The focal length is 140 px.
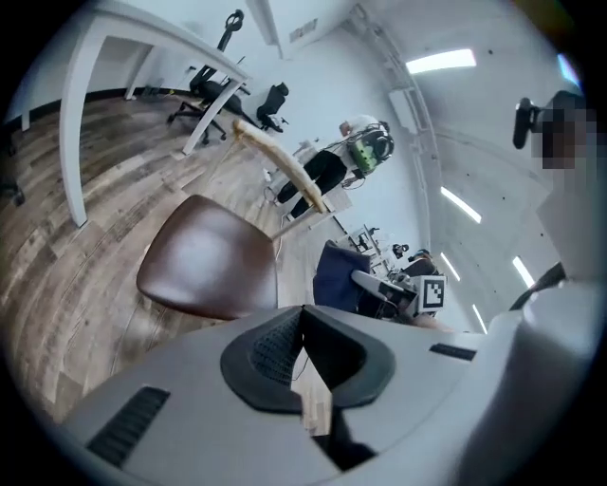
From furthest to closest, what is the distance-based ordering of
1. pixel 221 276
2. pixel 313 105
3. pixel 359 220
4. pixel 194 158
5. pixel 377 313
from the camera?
pixel 359 220
pixel 313 105
pixel 194 158
pixel 221 276
pixel 377 313

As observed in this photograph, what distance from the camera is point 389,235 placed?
2.646 m

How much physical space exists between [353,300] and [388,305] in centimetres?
7.2

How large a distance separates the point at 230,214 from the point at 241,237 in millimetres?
88

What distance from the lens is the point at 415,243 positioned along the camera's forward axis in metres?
4.896

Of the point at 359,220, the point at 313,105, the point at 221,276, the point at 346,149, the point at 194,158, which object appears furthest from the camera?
the point at 359,220

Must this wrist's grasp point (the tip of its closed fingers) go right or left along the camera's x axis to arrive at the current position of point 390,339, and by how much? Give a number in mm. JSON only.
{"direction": "right", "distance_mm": 37}

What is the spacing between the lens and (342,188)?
5.904 feet

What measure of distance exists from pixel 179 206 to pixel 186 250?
13.5 cm

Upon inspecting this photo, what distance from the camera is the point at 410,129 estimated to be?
223.6 centimetres

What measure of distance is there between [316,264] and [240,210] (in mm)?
1133

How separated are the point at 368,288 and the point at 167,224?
467 mm

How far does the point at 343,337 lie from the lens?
0.066 m

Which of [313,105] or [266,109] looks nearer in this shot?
[266,109]

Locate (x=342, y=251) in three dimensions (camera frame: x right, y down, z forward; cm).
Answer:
(8.6, 2.5, 28.4)

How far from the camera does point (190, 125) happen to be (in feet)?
3.304

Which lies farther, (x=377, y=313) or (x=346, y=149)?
(x=346, y=149)

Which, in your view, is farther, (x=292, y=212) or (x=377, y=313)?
(x=292, y=212)

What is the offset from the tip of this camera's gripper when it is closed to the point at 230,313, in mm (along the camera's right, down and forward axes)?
(-178, 130, 198)

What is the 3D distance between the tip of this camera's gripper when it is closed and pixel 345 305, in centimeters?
20.1

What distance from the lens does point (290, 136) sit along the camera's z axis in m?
2.787

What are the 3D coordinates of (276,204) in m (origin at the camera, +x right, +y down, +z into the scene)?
(-0.294, -0.424, 1.729)

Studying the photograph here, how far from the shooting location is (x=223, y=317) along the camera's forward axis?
0.293m

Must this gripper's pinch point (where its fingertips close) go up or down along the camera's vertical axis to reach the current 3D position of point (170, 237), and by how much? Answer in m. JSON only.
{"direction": "up", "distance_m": 0.056}

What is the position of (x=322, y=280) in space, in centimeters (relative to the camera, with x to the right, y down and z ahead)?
(4.7, 8.6, 28.7)

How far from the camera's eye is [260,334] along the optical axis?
67mm

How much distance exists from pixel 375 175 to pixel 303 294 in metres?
3.565
